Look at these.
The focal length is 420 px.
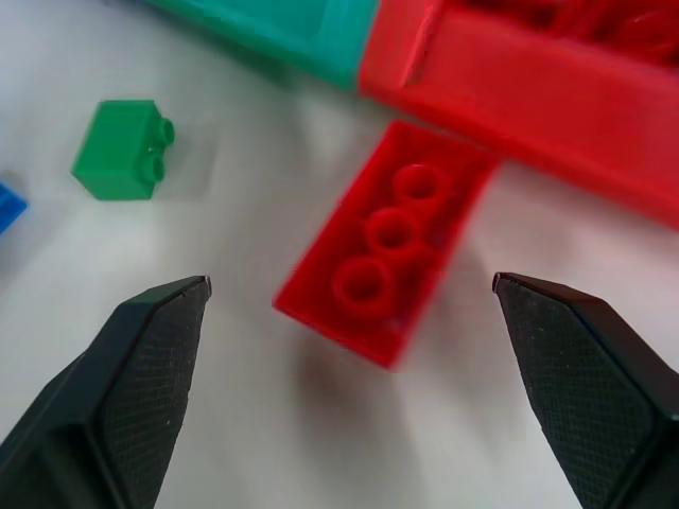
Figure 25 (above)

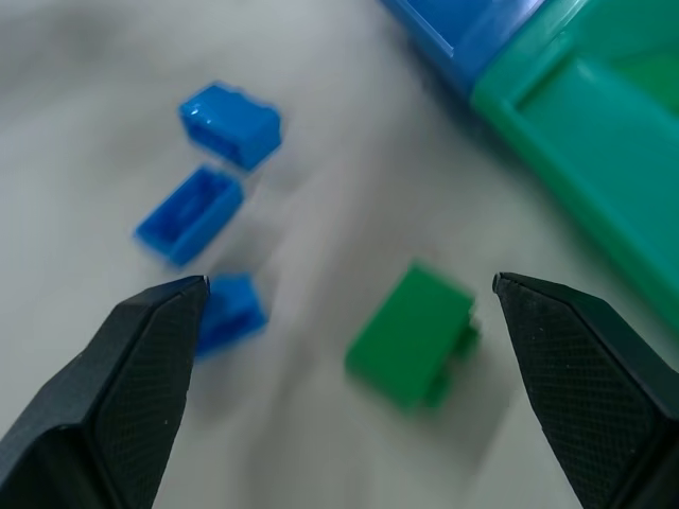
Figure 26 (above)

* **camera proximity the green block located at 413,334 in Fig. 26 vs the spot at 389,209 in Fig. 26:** the green block located at 413,334 in Fig. 26
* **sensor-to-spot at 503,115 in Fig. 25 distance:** 11 cm
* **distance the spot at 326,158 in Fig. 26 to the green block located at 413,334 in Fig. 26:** 8 cm
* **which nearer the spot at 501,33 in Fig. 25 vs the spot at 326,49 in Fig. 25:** the spot at 501,33 in Fig. 25
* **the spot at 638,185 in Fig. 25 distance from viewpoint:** 10 cm
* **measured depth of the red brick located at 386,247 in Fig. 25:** 11 cm
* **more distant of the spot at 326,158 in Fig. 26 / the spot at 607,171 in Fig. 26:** the spot at 326,158 in Fig. 26
